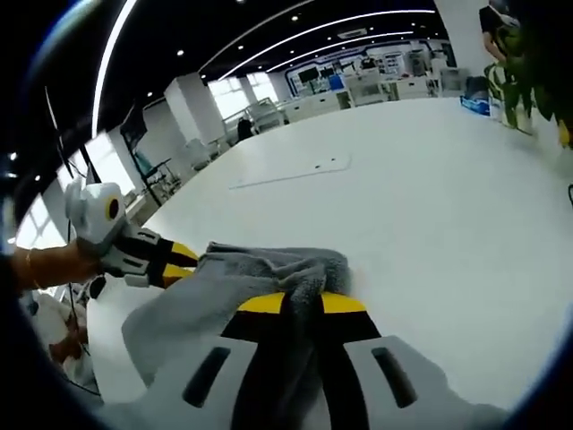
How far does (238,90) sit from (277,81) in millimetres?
1402

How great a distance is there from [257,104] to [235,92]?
11.358 ft

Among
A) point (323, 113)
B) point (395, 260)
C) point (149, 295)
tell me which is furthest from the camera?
point (323, 113)

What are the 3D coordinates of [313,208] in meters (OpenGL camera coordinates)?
(0.023, 0.000, -0.247)

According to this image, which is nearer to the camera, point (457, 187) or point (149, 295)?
point (457, 187)

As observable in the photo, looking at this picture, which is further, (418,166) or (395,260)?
(418,166)

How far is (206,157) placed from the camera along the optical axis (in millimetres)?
3064

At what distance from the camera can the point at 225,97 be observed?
184.44 inches

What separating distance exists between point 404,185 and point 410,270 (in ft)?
0.407

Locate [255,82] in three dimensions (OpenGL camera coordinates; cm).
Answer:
(-137.8, 424.0, -528.3)

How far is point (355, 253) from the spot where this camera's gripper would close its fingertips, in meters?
0.059

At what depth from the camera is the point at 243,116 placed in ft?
8.599

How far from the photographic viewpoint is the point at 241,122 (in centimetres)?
250.5

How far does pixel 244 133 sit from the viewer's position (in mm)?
2553

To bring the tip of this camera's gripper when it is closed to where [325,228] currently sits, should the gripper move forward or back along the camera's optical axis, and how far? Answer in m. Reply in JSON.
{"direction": "forward", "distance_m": 0.080}

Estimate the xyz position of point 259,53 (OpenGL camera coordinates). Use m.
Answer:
(-1.051, 4.382, -3.944)

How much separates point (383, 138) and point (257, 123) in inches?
105.50

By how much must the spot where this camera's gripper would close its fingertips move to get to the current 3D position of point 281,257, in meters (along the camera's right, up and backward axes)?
(-0.023, 0.016, -0.018)

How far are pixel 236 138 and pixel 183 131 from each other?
2191mm

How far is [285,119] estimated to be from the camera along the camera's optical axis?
2.613 metres

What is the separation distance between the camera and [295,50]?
185.96 inches

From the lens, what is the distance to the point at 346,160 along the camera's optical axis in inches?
12.79

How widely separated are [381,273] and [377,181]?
0.468 ft

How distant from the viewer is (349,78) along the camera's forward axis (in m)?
2.037

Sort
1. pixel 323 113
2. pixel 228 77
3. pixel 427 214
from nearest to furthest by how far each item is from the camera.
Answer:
pixel 427 214 < pixel 323 113 < pixel 228 77

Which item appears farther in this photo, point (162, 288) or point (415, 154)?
point (415, 154)

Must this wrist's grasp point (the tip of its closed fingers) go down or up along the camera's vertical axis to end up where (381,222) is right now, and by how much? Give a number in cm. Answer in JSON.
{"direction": "up", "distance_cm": 4.0}
